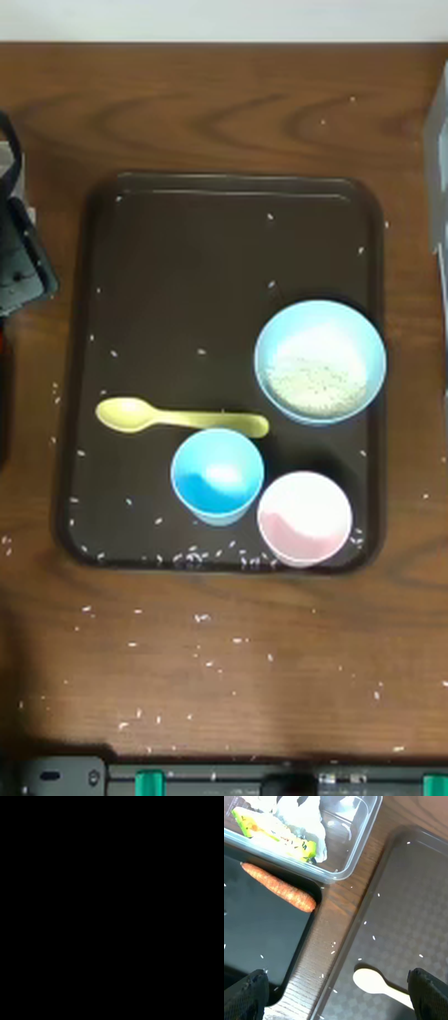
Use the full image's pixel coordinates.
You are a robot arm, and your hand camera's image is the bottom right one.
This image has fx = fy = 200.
Input: Tell me the distance between the camera and the wrapper at 273,836. Tell me briefly.
Output: Somewhere near 28.8cm.
Input: Please estimate how far the tissue at 295,811 lies from the carrot stick at 280,889. Tell me briefly.
Output: Estimated: 11.6cm.
Input: How far away from the viewer does the spot at pixel 401,925 sit? Tell me briefly.
Output: 33.4cm.
Input: How far does the camera sit from the brown serving tray at 435,902? Tell me briefly.
Output: The brown serving tray at 435,902 sits about 34.2cm away.
Input: Give me the range from the camera to the carrot stick at 280,889. Tell me briefly.
Output: About 30.1cm.
Input: How far away does the tissue at 295,811 sit from the point where this was shot? Tell me briefly.
Output: The tissue at 295,811 sits about 29.8cm away.
